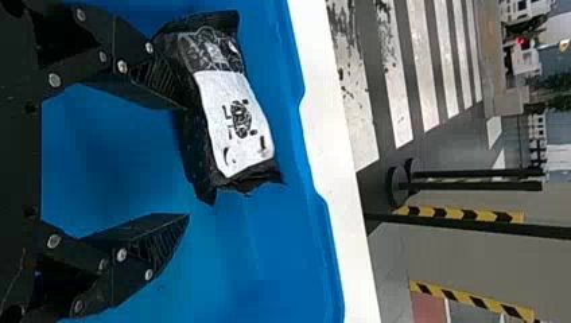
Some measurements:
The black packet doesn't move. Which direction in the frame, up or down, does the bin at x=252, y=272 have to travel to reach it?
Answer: up
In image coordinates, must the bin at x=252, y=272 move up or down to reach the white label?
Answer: up
